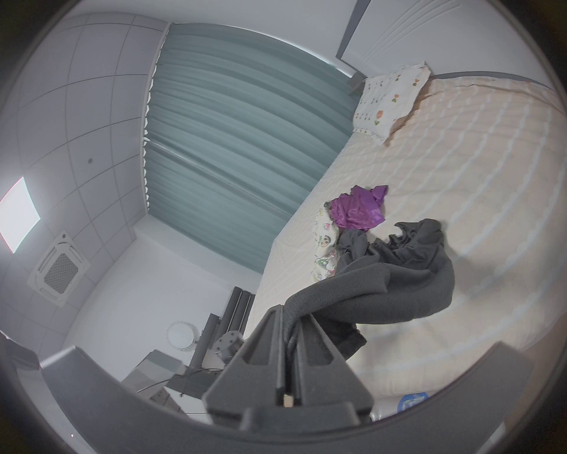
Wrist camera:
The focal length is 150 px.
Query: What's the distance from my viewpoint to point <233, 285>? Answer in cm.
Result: 275
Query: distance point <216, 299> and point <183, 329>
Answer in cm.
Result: 82
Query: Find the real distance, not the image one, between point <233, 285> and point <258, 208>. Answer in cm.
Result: 164
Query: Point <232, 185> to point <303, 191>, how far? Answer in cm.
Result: 94
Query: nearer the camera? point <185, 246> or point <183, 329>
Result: point <183, 329>
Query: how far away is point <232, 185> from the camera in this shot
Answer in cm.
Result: 194
